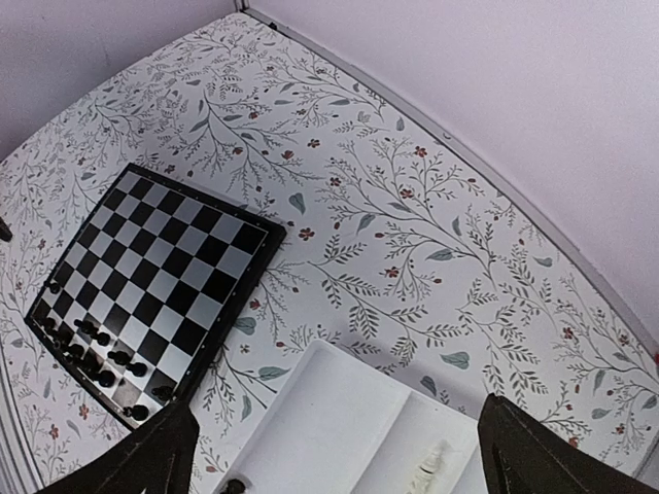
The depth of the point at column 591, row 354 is 31 cm.
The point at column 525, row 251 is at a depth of 38 cm.
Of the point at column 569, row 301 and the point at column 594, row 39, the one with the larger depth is the point at column 569, row 301.
